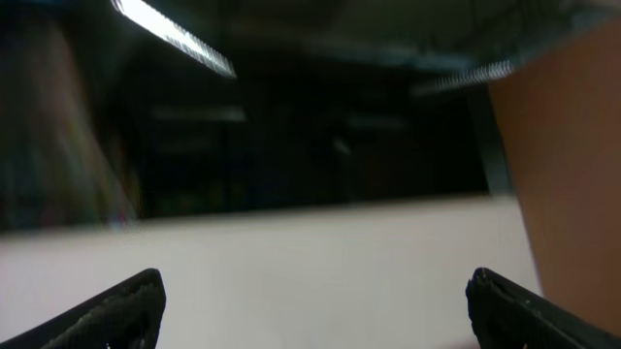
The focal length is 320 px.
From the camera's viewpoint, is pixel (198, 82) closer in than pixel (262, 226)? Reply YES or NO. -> NO.
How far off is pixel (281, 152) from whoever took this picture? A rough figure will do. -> Estimated at 2.5 metres.
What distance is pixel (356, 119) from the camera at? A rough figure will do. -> It's 2.8 metres away.
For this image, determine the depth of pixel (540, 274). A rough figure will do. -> Close to 0.9 metres.
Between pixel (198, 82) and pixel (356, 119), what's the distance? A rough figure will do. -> Close to 1.3 metres.
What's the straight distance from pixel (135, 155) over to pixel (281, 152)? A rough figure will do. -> They're about 1.0 metres apart.
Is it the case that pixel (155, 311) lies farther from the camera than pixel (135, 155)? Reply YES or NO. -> NO.
